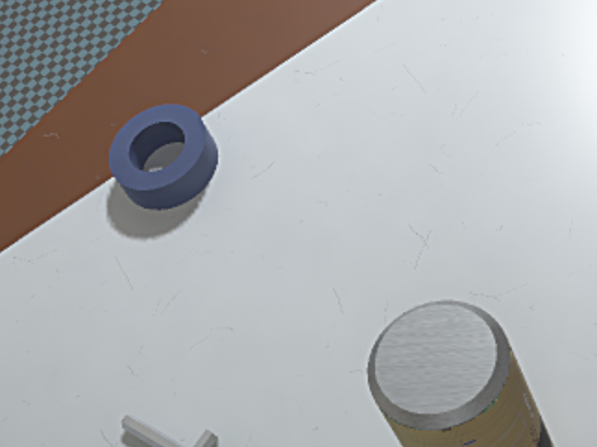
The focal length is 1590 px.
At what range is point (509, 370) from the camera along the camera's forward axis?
1.870ft

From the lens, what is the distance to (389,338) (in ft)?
1.927

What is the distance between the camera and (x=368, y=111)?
826 millimetres

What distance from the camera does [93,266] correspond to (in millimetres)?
828

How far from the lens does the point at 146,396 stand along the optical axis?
0.772 m
